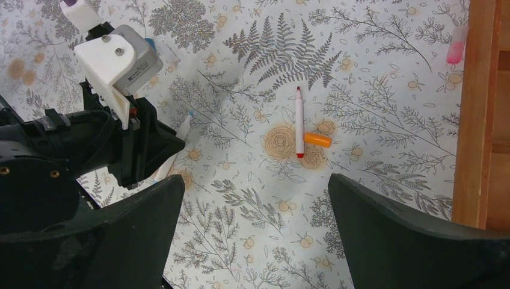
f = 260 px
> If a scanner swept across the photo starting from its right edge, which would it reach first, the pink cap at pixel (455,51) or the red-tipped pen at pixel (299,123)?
The pink cap.
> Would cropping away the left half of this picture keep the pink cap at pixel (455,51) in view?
Yes.
